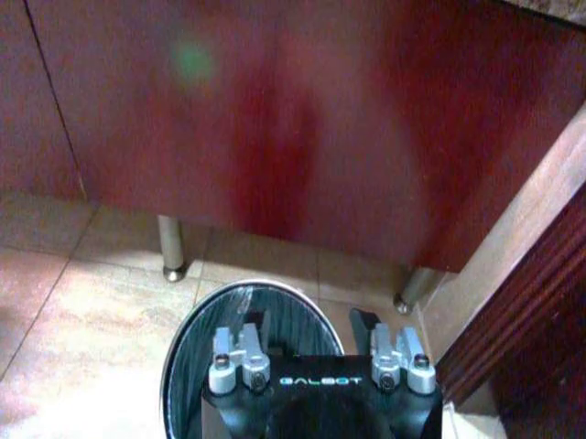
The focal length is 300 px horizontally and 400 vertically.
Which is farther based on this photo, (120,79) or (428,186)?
(428,186)

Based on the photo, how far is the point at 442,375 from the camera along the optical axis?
0.67 meters

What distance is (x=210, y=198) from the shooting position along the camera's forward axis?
1.750 feet

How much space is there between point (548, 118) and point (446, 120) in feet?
0.50

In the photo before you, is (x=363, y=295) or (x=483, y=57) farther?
(x=363, y=295)

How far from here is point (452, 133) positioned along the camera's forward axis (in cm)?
45.7

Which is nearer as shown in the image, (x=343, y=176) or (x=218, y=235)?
(x=343, y=176)

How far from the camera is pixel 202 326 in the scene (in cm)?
42.2

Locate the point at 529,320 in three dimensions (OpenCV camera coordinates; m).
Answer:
(0.386, 0.118, 0.486)

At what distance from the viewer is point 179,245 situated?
0.71 metres

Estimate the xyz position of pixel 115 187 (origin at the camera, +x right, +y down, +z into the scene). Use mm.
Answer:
(-316, -50, 522)

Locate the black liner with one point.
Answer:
(285,315)

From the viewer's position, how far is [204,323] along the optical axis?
0.42 meters

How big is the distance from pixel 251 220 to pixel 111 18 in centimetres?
30.7

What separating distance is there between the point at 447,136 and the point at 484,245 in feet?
0.70

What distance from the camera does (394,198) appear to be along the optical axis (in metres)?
0.53

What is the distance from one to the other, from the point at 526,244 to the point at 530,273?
0.04 m

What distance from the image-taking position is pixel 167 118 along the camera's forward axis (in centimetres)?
45.1
